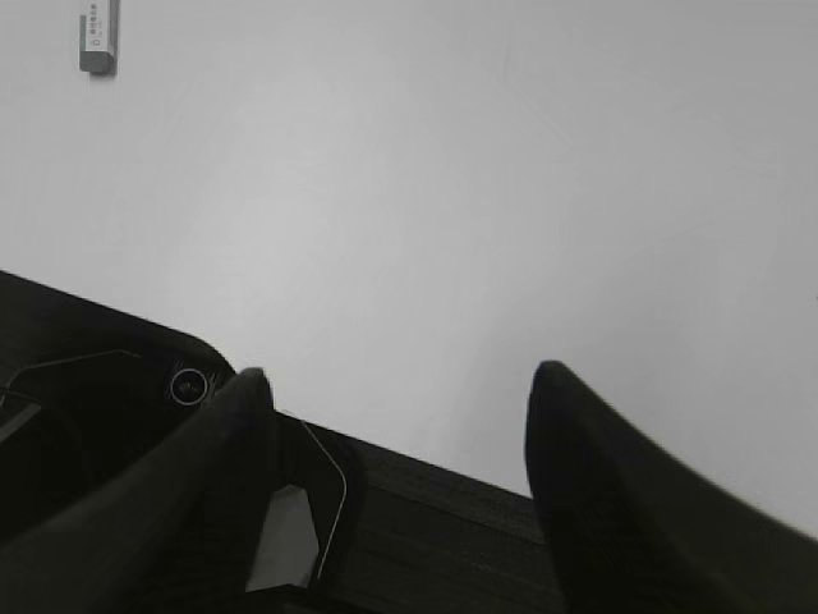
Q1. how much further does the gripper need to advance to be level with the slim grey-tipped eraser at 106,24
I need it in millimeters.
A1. 271

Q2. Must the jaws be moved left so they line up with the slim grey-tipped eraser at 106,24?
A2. yep

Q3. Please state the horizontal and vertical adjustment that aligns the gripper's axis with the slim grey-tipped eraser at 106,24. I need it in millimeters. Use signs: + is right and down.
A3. (-155, -59)

